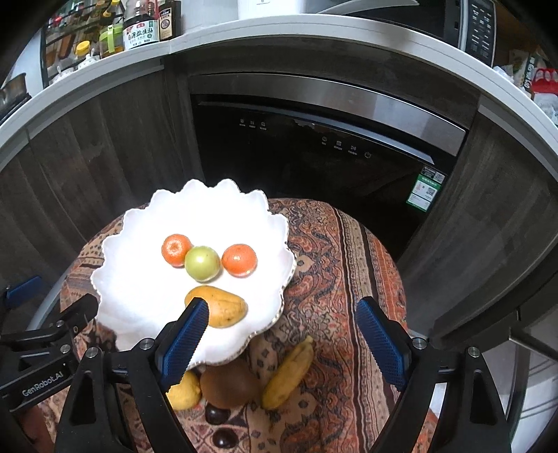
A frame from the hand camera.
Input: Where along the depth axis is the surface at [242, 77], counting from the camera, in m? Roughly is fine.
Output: 0.33
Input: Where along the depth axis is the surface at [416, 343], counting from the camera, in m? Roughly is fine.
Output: 0.07
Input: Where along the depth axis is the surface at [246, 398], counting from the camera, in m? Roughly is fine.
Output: 0.17
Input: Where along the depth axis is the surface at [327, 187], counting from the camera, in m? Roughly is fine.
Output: 0.43
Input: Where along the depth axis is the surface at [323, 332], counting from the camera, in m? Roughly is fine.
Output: 0.25
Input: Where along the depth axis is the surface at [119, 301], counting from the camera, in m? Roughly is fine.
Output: 0.23
